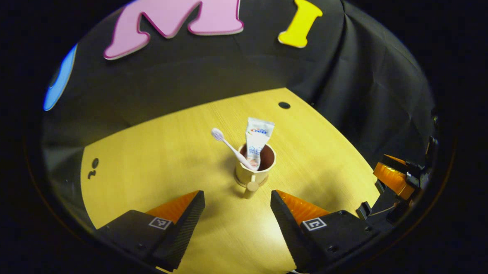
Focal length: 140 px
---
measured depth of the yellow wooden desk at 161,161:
32.0 cm
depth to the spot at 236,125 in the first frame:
43.8 cm
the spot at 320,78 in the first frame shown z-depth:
61.8 cm
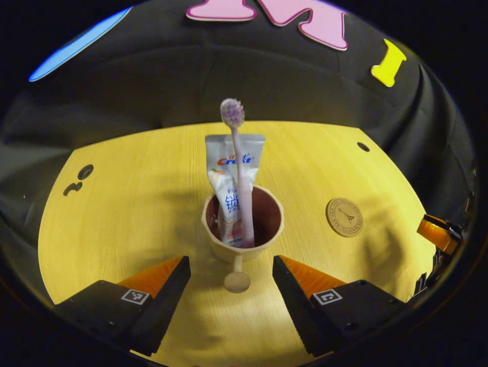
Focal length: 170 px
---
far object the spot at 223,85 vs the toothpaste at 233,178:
the spot at 223,85
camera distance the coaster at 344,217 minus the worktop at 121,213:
4.8 cm
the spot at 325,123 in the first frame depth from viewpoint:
50.0 cm
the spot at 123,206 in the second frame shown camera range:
22.6 cm
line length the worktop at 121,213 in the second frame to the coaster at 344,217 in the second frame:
40.5 cm
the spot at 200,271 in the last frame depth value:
18.3 cm
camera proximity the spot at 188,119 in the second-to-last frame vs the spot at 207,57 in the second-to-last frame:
the spot at 207,57 in the second-to-last frame
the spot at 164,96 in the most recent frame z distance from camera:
27.6 cm
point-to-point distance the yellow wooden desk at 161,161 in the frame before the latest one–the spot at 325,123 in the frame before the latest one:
63.7 cm
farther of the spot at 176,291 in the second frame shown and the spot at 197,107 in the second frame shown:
the spot at 197,107 in the second frame shown
